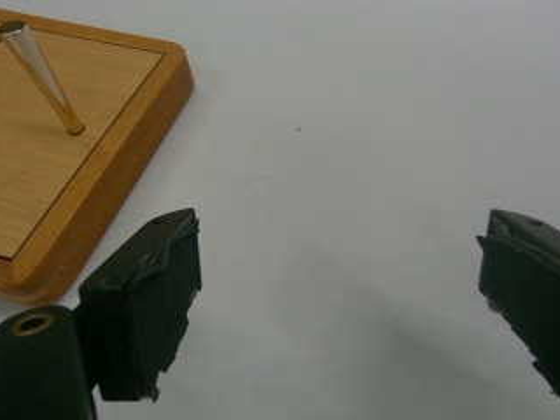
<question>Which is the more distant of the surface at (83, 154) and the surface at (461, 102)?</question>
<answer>the surface at (461, 102)</answer>
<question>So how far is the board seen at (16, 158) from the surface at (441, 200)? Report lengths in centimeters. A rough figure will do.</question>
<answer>~16 centimetres</answer>
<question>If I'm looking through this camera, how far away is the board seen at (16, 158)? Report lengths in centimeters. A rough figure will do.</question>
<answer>~15 centimetres</answer>
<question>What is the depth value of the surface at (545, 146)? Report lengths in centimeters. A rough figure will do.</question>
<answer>~16 centimetres</answer>
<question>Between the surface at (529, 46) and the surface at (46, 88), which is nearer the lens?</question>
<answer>the surface at (46, 88)</answer>
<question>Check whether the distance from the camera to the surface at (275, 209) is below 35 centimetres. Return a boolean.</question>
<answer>true</answer>
